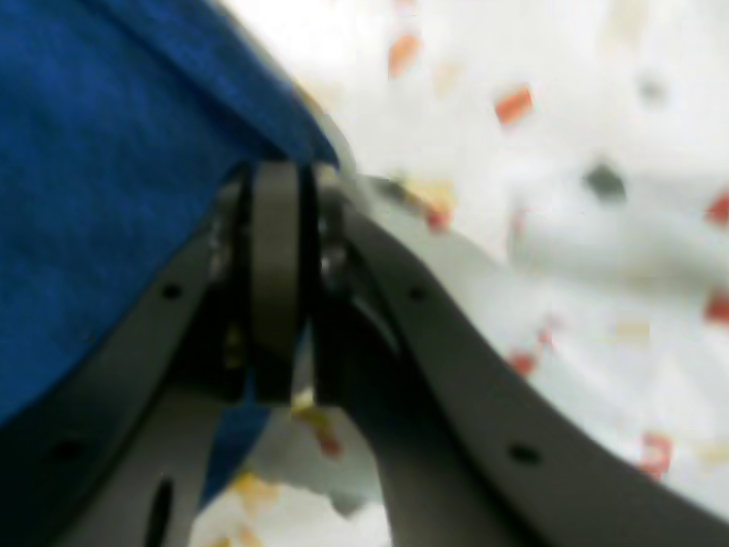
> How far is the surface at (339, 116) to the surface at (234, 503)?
That's roughly 4.4 inches.
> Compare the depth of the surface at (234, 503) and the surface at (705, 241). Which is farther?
It would be the surface at (234, 503).
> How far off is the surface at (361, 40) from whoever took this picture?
Maybe 4.8 inches.
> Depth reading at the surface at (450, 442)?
Around 2.5 inches.
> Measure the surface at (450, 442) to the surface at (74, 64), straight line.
4.4 inches
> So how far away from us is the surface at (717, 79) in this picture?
Estimated at 4.6 inches.
